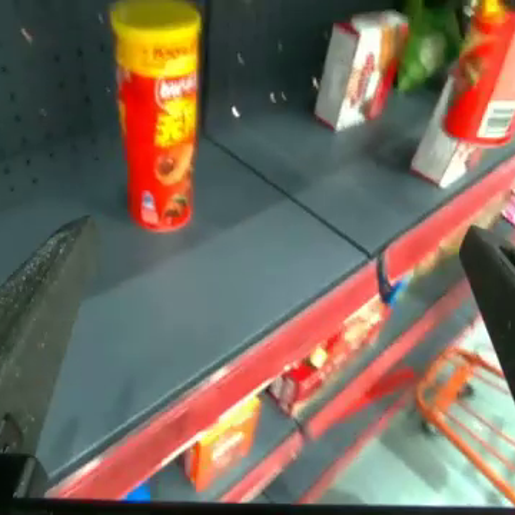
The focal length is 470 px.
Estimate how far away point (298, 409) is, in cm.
82.5
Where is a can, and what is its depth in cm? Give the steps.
Position in the image: (158, 116)
Endpoints: (119, 115), (198, 115)
Size in pixels = 198 - 119 = 79 px
Real size: about 7.0 cm
Depth = focal length * real size / size in pixels = 470 * 7.0 / 79 = 41.6 cm
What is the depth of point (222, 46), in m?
0.57
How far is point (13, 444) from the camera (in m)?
0.08
